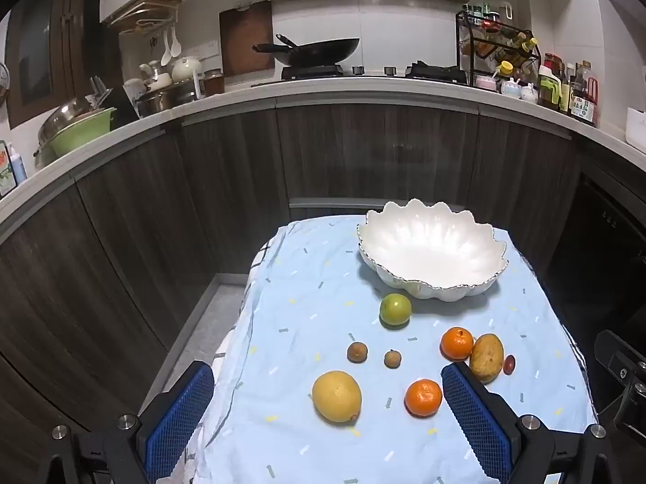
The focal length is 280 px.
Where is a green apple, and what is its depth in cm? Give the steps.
Pixel: (395, 308)
Endpoints: (379, 309), (411, 309)
Size in pixels = 411 - 379 = 32 px
Real size ≈ 4.7 cm
Depth = focal length * real size / size in pixels = 280 * 4.7 / 32 = 41.1 cm
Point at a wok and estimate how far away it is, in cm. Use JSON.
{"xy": [327, 52], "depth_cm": 71.3}
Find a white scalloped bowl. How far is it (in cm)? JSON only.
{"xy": [423, 251], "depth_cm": 54.3}
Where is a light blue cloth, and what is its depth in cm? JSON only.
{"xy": [272, 462], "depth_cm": 26.5}
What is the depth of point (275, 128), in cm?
73.0
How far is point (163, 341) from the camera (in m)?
0.83
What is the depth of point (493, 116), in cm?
58.9
